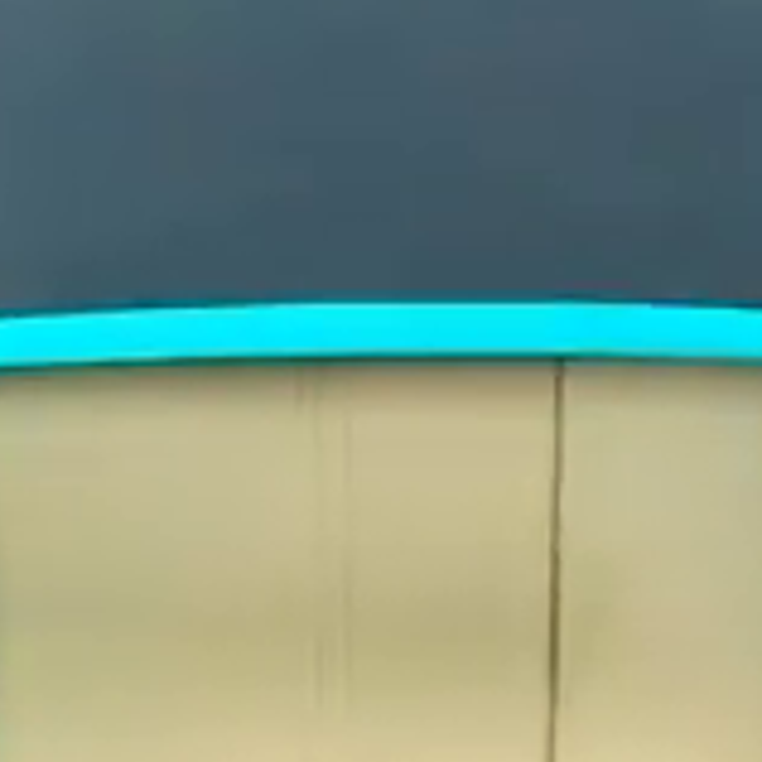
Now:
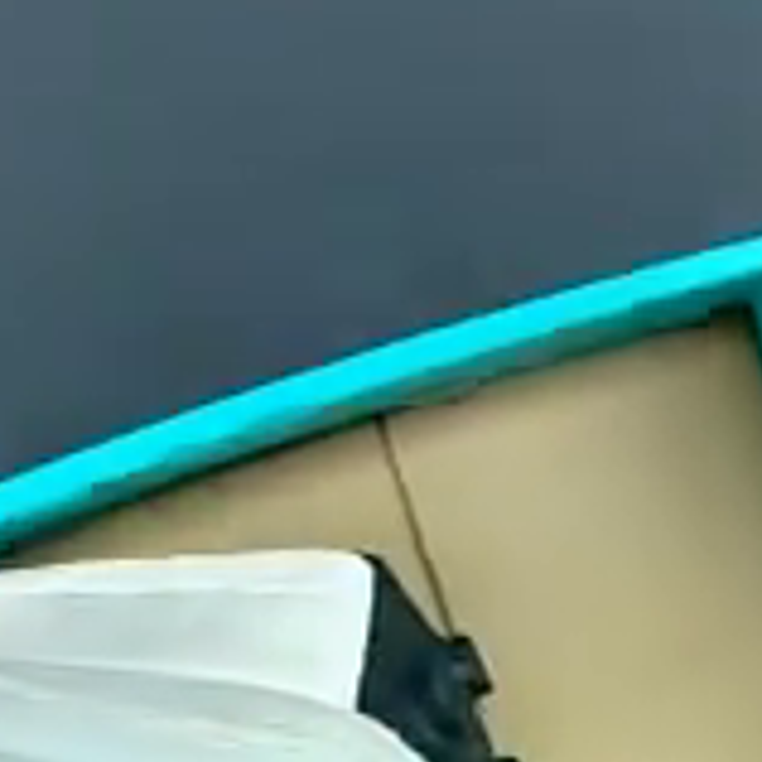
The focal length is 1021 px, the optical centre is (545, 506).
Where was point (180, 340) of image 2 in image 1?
[372, 186]
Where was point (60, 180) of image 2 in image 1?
out of view
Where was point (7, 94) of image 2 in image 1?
out of view
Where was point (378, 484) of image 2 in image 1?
[540, 421]
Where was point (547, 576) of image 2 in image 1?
[688, 585]
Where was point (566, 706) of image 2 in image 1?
[656, 730]
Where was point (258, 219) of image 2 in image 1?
[502, 81]
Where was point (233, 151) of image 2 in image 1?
out of view
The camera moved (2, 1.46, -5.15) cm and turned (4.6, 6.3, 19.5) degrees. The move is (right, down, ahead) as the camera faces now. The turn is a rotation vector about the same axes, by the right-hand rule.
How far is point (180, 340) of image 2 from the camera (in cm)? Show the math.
Same point in image 1: (372, 186)
Lens distortion: too large to triangulate
Estimated depth ≈ 35.7 cm
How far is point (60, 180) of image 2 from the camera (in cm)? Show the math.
Same point in image 1: out of view, so can't triangulate
Estimated depth ≈ 34.6 cm
